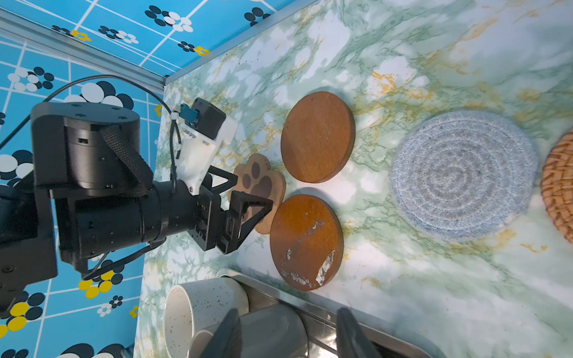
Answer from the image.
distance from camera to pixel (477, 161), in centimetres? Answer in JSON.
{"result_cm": 20.5}
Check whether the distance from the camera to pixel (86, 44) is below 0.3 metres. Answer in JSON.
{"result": false}
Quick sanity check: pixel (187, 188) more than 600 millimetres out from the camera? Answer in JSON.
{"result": false}
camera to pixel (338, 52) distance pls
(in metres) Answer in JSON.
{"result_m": 0.316}
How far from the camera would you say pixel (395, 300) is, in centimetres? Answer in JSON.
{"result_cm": 24.1}
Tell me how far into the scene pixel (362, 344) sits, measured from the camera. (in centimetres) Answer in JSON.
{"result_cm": 7.2}
